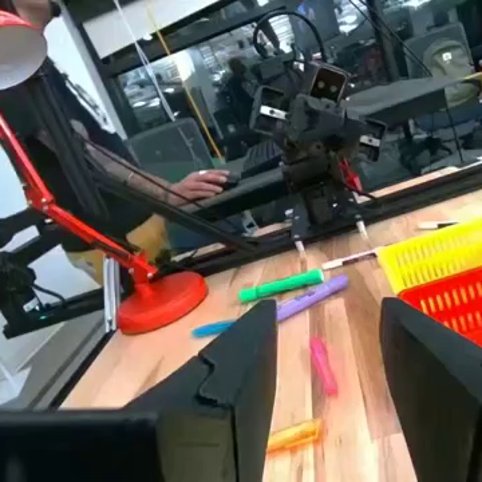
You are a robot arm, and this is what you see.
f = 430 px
Work out how far left or right the yellow basket near <481, 241> is from the claw. Round it. Write numbers in words.

Nineteen centimetres right

Tell me the gap between the fingertips and the orange marker near <300, 434>. Round it. Write numbers in words.

Twenty-six centimetres

Does the TCP fall short of the yellow basket near <481, 241> after 20 centimetres along its heading? Reply YES or NO.

YES

